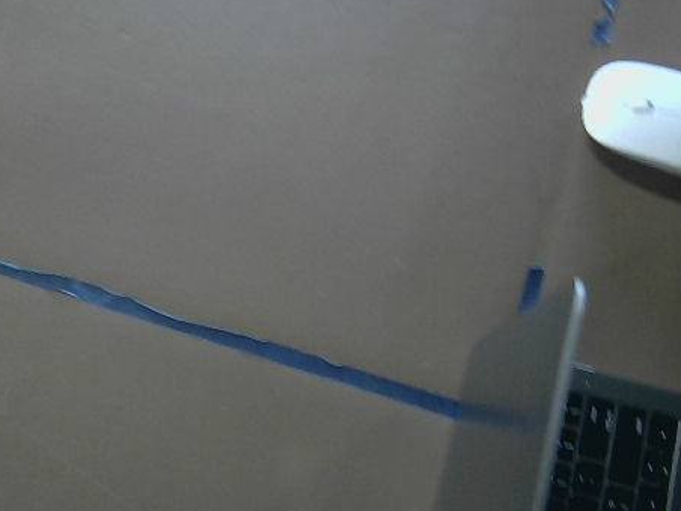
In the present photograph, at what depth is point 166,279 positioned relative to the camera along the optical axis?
37.1 centimetres

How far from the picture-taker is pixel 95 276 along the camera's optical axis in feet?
1.206

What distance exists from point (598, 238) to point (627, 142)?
0.057m

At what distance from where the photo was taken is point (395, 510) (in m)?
0.364

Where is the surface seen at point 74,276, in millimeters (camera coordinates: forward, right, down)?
(367, -137, 11)

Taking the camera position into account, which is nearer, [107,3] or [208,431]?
[208,431]

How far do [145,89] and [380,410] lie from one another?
0.215m

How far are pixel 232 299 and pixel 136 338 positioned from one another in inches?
2.06

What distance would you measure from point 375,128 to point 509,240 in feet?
0.324

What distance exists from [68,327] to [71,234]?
0.048 meters

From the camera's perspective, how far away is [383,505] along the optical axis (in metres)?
0.364

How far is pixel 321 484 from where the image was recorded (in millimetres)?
362

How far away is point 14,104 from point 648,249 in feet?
1.185

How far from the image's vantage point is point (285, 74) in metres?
0.396

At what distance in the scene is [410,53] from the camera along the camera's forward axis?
1.333ft

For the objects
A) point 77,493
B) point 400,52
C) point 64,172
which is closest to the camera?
point 77,493

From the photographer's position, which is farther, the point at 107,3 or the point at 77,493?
the point at 107,3

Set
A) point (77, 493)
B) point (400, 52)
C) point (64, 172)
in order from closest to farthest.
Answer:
point (77, 493) < point (64, 172) < point (400, 52)

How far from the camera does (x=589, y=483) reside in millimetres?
355

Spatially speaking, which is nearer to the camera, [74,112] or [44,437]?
[44,437]

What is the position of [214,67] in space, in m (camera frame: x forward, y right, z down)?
(0.392, -0.070, -0.105)

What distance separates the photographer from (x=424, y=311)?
382 millimetres

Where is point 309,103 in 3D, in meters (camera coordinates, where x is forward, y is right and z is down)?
(0.395, -0.017, -0.086)
